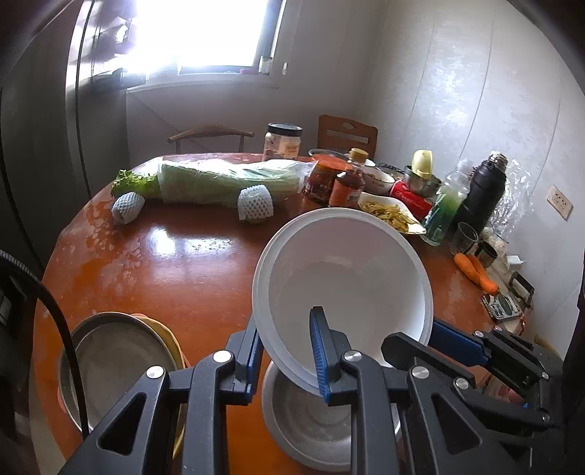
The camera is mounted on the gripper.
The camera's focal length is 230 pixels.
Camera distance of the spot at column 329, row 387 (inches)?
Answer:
2.7 inches.
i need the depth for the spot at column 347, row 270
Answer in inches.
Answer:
6.3 inches.
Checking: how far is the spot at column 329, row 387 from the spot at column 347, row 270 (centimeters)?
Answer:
10.3 centimeters.
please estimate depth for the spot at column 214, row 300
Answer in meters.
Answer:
0.272 meters.
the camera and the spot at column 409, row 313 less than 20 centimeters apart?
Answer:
Yes.
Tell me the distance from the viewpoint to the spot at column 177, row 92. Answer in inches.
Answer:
35.6 inches.
